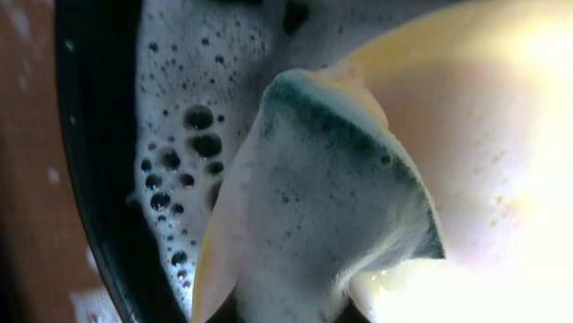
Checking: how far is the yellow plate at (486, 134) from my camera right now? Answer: 114 mm
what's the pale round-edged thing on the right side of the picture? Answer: a plate or shallow dish
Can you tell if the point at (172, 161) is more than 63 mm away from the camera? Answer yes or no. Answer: yes
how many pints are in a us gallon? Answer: there are 8 pints in a us gallon.
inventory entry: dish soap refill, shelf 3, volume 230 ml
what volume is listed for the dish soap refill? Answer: 230 ml
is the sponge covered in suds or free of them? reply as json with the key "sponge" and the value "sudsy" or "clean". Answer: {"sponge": "sudsy"}
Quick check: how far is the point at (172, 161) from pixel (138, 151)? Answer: 12 mm
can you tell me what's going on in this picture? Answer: a soapy sponge is against a pale yellowish plate, with bubbly suds in a dark-rimmed container beside it.
